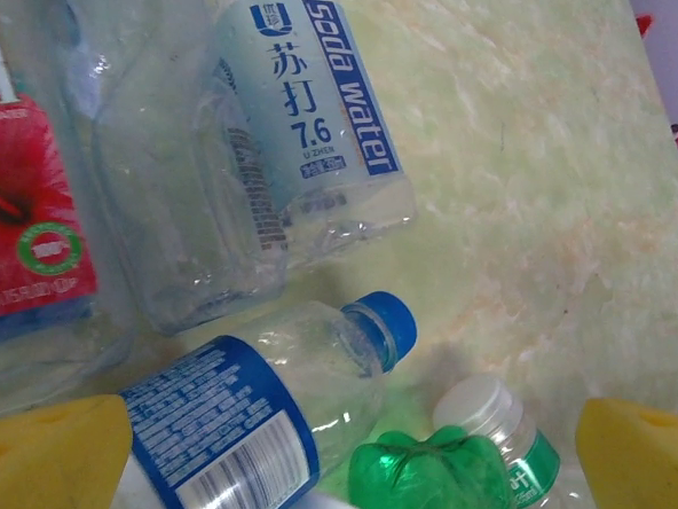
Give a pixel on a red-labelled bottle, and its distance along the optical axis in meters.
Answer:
[26, 218], 0.105 meters

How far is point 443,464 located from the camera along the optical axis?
0.523 feet

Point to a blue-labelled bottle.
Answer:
[244,424]

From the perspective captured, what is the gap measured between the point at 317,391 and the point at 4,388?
0.254 ft

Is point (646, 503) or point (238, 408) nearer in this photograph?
point (646, 503)

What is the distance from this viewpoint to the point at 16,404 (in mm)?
101

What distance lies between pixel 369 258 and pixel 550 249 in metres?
0.168

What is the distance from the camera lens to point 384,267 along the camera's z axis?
0.766 feet

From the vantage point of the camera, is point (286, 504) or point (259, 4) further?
point (259, 4)

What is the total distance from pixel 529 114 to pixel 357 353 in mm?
288

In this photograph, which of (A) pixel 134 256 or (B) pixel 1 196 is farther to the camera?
(A) pixel 134 256

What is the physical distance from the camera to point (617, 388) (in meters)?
0.325

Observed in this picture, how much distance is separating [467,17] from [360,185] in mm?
260

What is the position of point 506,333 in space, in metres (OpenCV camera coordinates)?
(0.103, 0.048, 0.273)

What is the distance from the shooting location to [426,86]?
11.53 inches

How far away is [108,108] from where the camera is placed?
0.129 m

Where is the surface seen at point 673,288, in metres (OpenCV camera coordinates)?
(0.325, 0.033, 0.427)

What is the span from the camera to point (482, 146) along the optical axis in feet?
1.017

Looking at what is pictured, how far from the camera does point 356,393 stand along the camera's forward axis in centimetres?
14.9

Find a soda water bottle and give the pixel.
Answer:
(313, 126)
